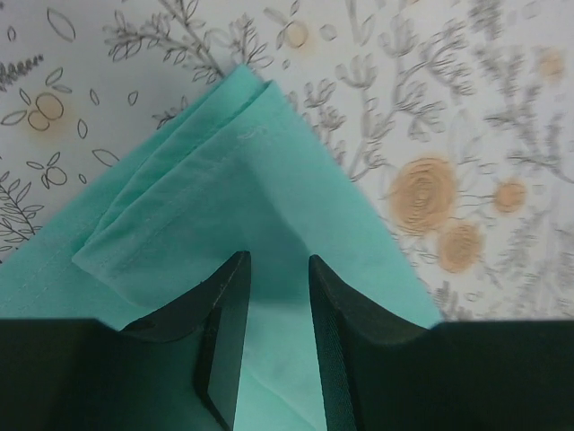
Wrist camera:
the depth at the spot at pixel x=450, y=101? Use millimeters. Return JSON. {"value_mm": 164}
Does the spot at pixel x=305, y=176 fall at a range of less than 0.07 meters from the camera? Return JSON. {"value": false}
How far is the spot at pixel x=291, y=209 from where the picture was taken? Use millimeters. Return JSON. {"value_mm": 154}
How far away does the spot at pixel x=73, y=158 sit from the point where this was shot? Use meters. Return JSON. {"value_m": 0.127}
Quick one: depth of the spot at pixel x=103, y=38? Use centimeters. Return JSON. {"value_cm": 12.0}
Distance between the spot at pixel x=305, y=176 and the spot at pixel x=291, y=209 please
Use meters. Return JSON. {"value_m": 0.016}
